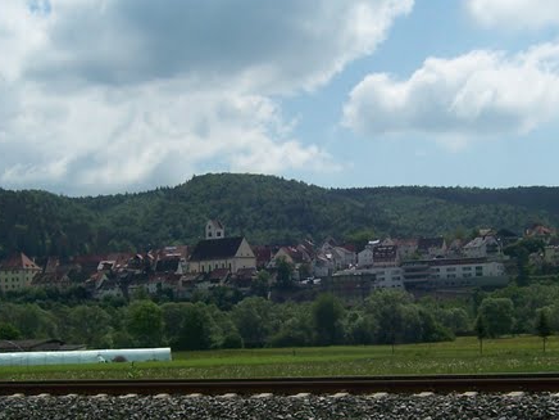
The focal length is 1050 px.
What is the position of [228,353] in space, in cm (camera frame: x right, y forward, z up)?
(-357, 7451, -1023)

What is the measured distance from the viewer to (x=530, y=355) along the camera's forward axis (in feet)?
166

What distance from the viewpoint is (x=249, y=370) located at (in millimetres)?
44652

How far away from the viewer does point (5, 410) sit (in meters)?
21.9

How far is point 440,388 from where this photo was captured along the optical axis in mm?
19816

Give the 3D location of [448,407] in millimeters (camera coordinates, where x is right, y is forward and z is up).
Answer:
(2667, 16471, -3128)

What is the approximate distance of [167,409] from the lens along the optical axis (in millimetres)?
19616

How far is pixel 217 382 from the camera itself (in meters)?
23.9

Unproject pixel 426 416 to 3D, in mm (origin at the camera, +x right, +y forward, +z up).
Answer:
(2277, 16154, -3205)

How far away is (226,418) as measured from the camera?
18.2 meters

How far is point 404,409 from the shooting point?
1690 centimetres

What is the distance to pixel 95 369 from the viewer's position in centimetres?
4800

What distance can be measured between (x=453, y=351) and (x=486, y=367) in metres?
23.8
